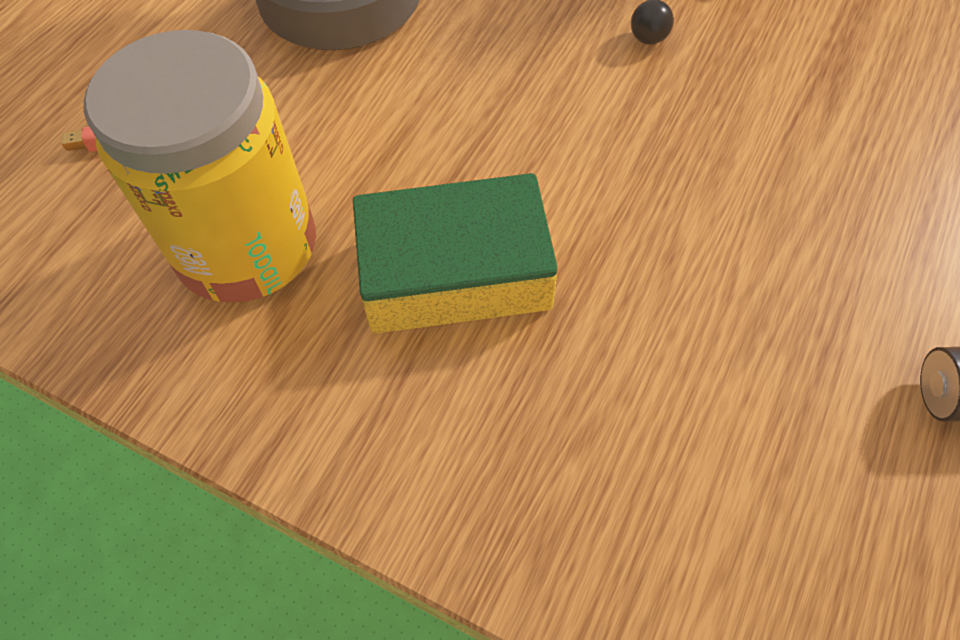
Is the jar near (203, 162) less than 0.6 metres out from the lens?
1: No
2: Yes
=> 2
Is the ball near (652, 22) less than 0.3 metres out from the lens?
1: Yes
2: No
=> 2
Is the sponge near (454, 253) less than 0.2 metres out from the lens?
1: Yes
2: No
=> 2
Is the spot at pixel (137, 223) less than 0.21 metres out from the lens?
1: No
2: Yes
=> 1
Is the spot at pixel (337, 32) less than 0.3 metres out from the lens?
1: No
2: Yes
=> 1
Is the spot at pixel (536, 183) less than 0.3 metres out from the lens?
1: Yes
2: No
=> 2
